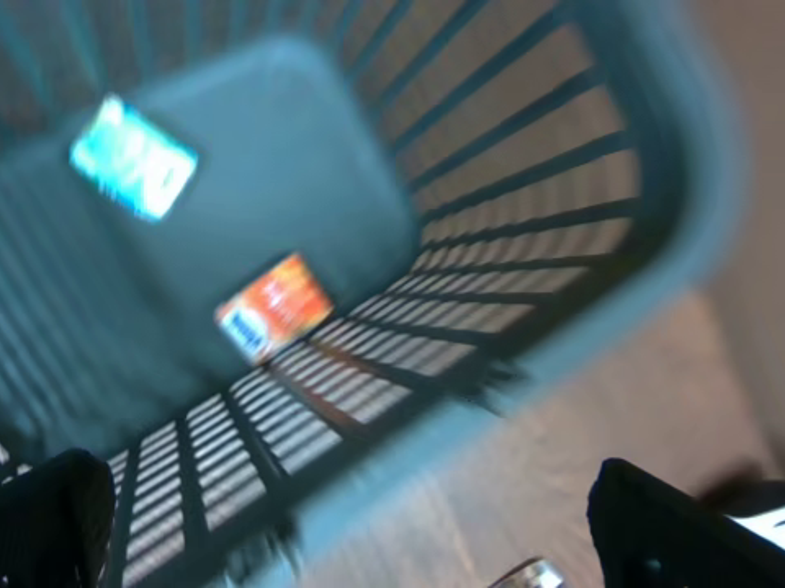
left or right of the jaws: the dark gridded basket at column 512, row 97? right
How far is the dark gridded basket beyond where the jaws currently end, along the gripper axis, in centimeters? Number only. 25.9
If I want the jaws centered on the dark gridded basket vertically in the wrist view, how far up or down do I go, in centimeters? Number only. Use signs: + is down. -4.0
